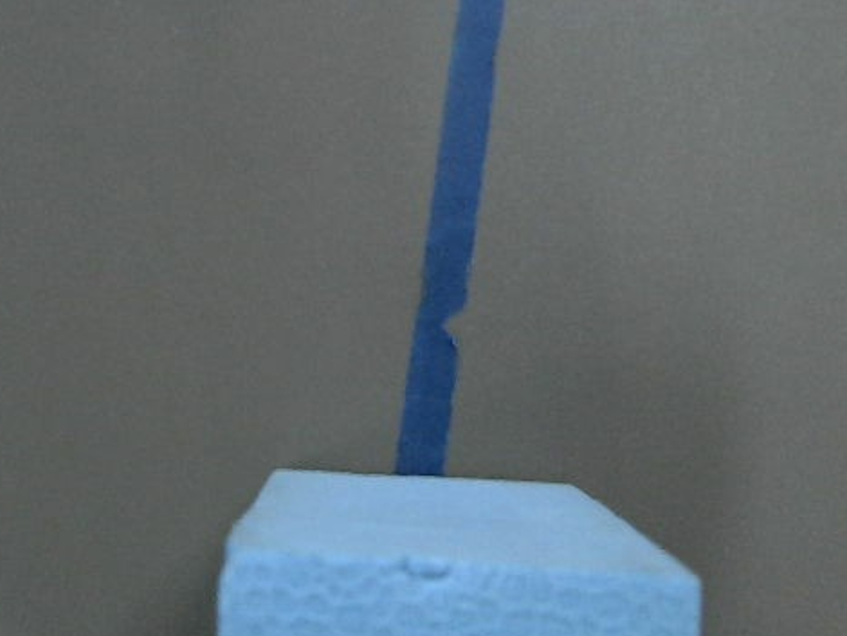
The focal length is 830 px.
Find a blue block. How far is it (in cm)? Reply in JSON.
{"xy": [350, 566], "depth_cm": 10.3}
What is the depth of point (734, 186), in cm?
17.1
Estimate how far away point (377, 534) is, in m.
0.115
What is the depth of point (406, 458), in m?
0.164
